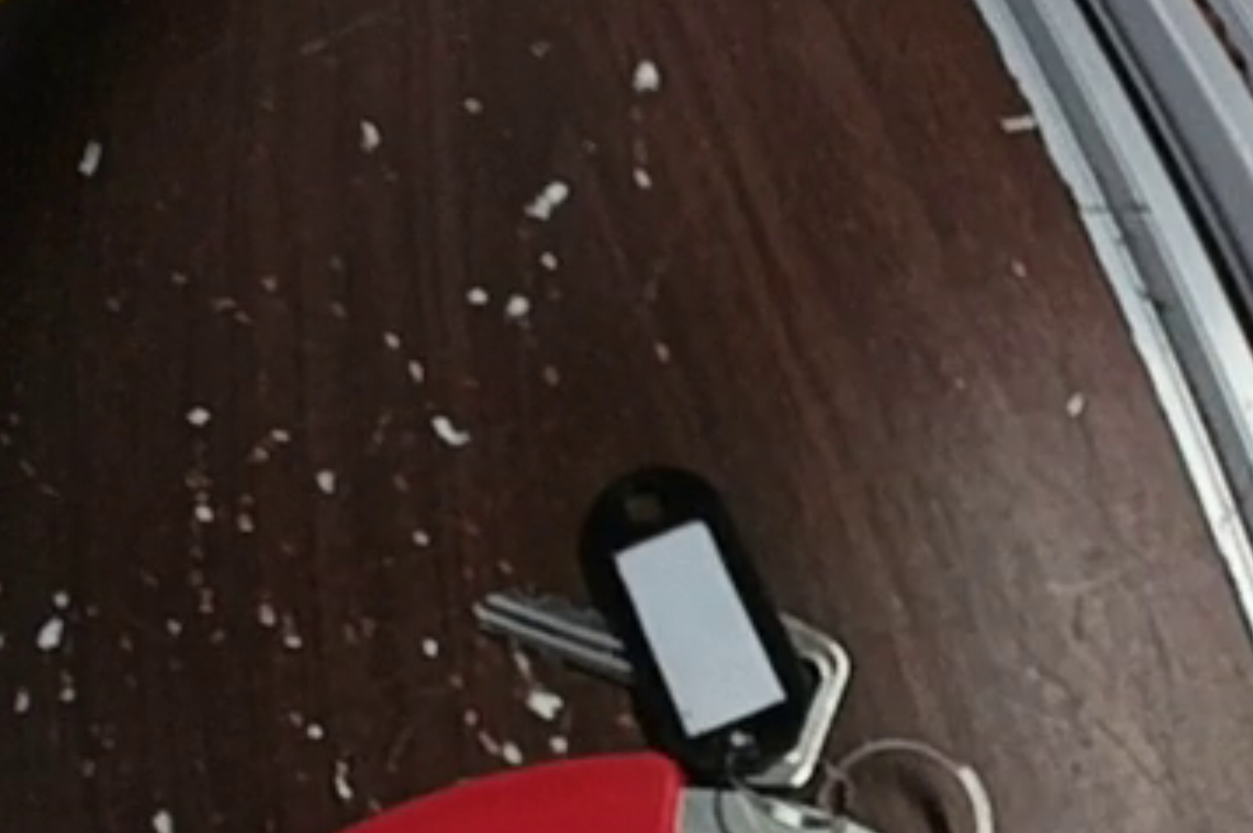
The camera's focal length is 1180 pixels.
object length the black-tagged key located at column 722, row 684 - 4.8 centimeters.
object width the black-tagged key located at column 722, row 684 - 2.1 centimeters.
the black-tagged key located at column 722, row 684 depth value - 16.1 centimeters.
